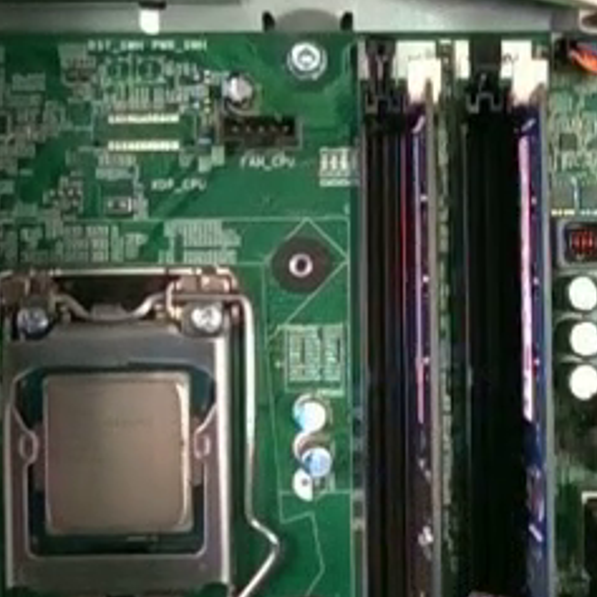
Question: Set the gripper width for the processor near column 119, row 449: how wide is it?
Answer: Around 0.030 m

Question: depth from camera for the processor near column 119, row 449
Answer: Around 0.203 m

